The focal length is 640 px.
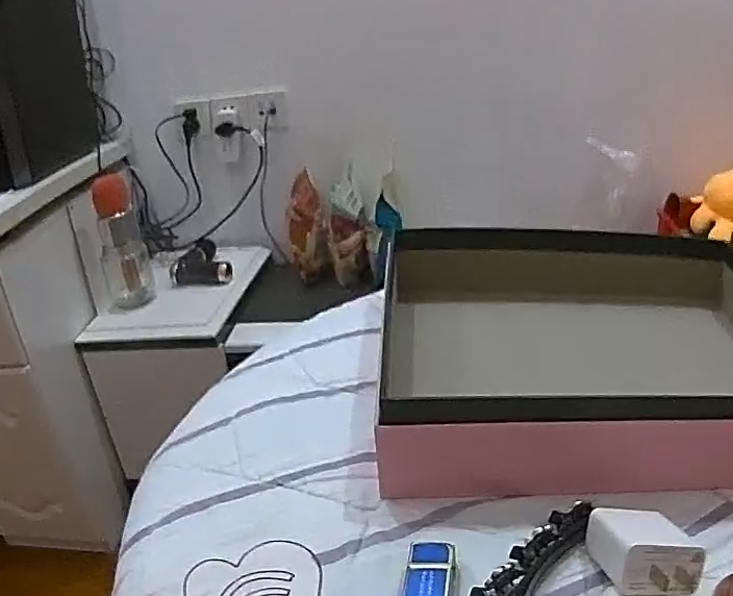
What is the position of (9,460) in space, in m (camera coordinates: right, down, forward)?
(-0.711, 0.282, 1.104)

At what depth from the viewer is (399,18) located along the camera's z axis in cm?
120.4

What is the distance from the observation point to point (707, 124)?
46.63 inches

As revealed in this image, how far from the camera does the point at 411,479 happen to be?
0.31 m

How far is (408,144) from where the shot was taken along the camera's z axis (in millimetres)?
1309

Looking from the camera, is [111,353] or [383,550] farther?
[111,353]

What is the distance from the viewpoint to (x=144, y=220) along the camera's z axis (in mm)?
1424

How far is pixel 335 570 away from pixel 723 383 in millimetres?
294

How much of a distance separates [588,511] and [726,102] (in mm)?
1205

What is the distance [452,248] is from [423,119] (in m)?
0.84

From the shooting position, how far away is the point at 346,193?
4.186ft

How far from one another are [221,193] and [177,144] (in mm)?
151

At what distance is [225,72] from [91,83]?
318 millimetres

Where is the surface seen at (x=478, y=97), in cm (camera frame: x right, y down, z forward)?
(21.8, -41.3, 124.8)

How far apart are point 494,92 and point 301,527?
1.12 metres

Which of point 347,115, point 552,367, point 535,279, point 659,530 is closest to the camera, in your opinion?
point 659,530

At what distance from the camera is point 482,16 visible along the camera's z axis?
46.40 inches

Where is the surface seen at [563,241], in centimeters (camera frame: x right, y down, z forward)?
(15.6, -5.0, 49.9)

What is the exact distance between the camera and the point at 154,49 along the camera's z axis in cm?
128.4

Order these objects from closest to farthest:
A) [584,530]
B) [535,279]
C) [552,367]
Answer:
[584,530] → [552,367] → [535,279]

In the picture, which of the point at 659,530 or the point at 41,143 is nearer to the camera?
the point at 659,530

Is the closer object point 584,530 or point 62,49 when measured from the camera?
point 584,530

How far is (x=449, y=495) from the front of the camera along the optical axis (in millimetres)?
315
